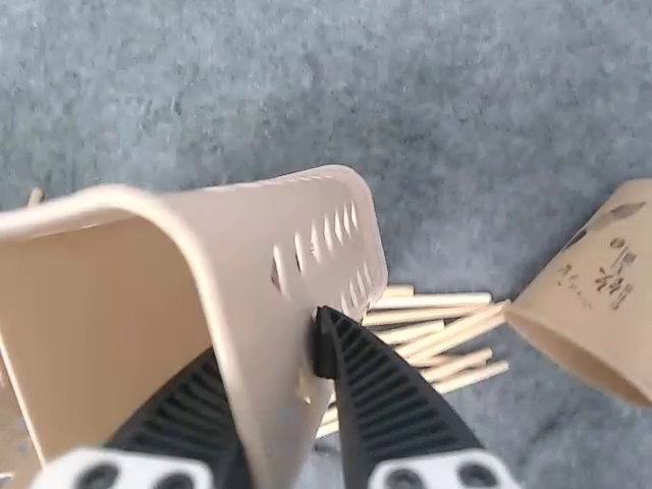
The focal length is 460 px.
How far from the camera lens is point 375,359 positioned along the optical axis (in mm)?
103

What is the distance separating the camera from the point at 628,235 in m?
0.207

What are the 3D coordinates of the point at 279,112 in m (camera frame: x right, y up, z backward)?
(-0.033, 0.080, -0.276)

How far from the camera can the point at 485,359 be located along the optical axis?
258 mm

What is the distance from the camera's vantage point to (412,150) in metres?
0.267

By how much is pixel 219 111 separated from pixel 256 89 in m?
0.026

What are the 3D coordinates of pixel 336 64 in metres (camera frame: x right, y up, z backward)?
(0.001, 0.107, -0.273)

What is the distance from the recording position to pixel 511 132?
0.262 m

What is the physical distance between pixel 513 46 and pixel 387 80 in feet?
0.242

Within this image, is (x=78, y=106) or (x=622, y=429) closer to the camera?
(x=622, y=429)

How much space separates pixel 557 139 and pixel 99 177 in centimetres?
27.3

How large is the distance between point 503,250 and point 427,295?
0.050m

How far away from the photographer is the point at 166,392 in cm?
9.1

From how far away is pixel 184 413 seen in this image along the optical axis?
87 mm

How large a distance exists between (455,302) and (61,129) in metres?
0.263

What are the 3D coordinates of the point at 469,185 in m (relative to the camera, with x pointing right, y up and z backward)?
(0.076, 0.034, -0.263)

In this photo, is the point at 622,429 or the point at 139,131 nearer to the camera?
the point at 622,429

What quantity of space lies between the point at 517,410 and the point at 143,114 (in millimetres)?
280

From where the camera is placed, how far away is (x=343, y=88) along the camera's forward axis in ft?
0.892

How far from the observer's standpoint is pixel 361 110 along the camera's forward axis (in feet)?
0.887

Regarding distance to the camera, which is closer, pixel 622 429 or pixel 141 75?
pixel 622 429
